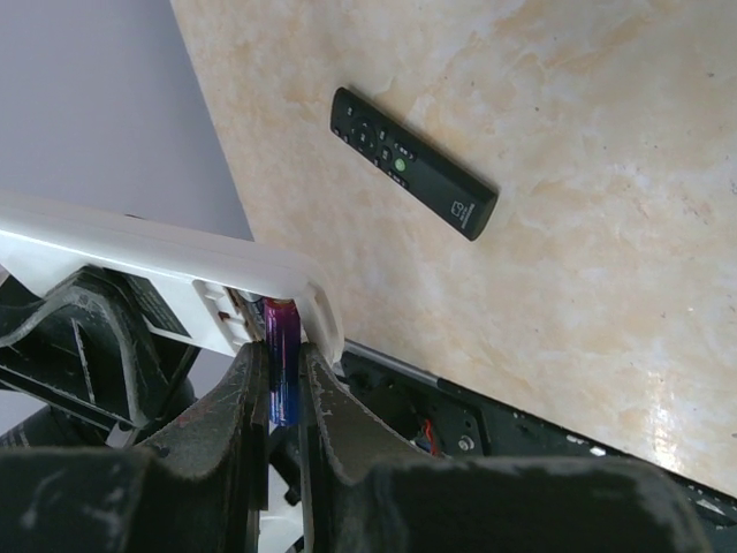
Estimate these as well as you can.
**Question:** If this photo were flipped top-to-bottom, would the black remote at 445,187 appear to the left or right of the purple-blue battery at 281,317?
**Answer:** Right.

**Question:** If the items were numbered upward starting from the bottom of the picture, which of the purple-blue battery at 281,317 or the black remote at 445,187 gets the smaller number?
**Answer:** The purple-blue battery.

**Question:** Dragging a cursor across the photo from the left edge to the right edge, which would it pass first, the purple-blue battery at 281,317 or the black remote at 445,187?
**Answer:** The purple-blue battery.

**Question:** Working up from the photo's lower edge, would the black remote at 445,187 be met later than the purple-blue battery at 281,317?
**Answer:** Yes.

